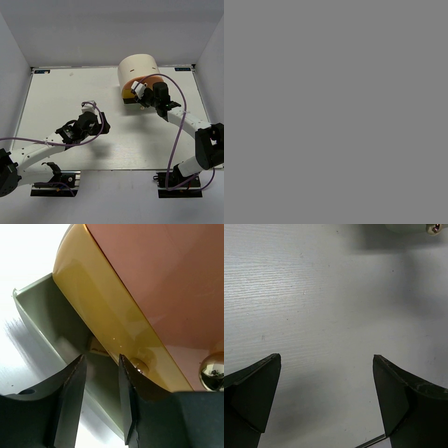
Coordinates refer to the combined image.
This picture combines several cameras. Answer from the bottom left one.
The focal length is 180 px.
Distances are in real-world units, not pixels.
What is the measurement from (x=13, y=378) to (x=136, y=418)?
0.705 feet

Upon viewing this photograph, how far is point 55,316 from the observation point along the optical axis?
0.584 ft

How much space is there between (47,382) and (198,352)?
83 millimetres

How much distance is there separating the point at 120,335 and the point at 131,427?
80mm

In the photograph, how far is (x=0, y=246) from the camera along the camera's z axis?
23.7 cm

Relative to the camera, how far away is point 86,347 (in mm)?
243

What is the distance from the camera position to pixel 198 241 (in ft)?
0.24

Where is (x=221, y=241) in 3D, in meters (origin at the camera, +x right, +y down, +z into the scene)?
(0.041, -0.035, 0.068)

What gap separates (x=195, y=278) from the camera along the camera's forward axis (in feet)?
0.27

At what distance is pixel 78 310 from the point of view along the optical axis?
6.51 inches

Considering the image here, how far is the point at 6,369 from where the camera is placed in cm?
22.5

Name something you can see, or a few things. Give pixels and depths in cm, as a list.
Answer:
- yellow drawer (100, 303): 13.6 cm
- smaller knob (139, 364): 14.7 cm
- shiny round knob (217, 371): 9.5 cm
- grey-green drawer (40, 313): 16.3 cm
- orange drawer (170, 280): 8.9 cm

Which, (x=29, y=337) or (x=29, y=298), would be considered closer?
(x=29, y=298)

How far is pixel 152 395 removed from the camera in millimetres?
71

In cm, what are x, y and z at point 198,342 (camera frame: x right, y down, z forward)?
(4.7, 0.4, 9.9)

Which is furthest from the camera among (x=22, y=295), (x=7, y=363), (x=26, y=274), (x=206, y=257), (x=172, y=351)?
(x=26, y=274)

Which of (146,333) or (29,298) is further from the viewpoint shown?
(29,298)

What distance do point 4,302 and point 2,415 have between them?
0.760ft
